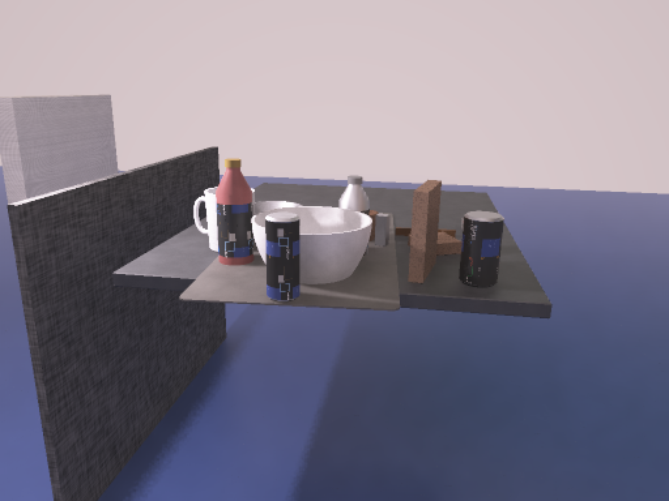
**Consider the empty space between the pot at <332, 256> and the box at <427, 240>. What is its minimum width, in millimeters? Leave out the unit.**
70

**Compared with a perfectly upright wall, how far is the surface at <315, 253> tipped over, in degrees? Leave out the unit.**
14

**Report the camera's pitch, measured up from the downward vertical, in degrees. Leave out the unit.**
73

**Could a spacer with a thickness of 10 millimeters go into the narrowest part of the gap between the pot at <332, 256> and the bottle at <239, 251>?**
yes

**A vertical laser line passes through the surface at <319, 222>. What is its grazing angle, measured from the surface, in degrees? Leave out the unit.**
13

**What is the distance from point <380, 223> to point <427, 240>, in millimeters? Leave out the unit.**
214

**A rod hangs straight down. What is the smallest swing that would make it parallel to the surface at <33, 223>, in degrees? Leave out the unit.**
0

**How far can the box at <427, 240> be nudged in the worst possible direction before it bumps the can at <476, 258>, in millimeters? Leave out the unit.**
55

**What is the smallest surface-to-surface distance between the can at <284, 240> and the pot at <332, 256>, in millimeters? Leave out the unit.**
8

